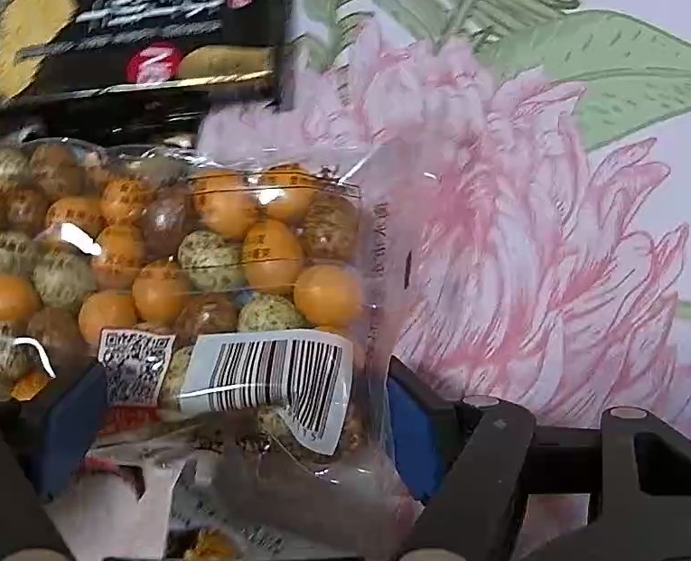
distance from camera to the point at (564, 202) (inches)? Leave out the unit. 6.5
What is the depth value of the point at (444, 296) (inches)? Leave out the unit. 6.7
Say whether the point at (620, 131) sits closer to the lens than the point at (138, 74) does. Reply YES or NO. YES
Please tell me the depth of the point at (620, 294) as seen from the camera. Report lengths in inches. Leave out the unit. 6.0
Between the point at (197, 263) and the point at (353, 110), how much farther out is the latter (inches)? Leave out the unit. 1.6
